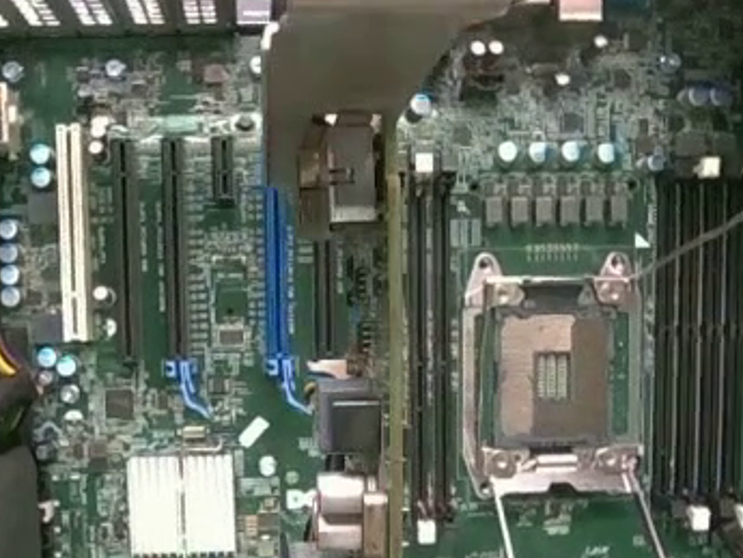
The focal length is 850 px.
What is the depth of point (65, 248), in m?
0.336
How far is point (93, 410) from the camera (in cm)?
35.5
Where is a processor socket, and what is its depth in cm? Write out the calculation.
Position in the image: (552, 343)
Edges: (551, 276), (551, 487)
Apparent span = 487 - 276 = 211 px
Real span ~ 8.8 cm
Depth = focal length * real span / apparent span = 850 * 8.8 / 211 = 35.5 cm
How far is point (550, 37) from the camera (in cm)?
34.6
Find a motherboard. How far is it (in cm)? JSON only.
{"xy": [582, 171], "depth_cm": 35.2}
